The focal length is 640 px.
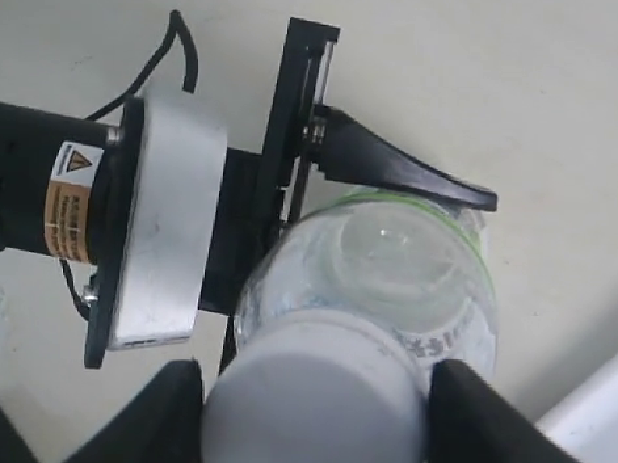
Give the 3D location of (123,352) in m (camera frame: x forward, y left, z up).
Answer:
(0.447, 0.127, -0.083)

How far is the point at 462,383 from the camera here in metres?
0.10

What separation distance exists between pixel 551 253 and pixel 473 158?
61 millimetres

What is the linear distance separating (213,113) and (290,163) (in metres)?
0.07

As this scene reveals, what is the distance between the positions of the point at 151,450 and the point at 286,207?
174 mm

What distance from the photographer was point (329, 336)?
4.50 inches

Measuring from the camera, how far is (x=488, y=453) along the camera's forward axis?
87 mm

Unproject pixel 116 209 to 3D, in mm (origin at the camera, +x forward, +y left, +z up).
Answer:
(177, 53, 6)

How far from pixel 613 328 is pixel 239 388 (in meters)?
0.23

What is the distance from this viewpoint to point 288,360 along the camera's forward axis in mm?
110

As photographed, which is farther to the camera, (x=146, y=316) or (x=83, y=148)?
(x=83, y=148)

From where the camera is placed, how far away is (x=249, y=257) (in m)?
0.24

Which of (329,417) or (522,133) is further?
(522,133)

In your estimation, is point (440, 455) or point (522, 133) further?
point (522, 133)

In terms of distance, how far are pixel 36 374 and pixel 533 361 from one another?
0.36m

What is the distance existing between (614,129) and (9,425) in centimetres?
46.5

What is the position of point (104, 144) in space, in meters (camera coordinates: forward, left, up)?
(0.245, 0.077, 0.033)

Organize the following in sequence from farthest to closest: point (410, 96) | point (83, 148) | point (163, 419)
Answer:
1. point (410, 96)
2. point (83, 148)
3. point (163, 419)

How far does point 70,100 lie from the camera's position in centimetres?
48.6

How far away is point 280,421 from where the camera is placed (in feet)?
0.36

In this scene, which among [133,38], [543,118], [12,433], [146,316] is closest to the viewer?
[146,316]

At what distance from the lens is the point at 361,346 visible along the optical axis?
0.11 meters

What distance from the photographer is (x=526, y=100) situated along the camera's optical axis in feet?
1.04
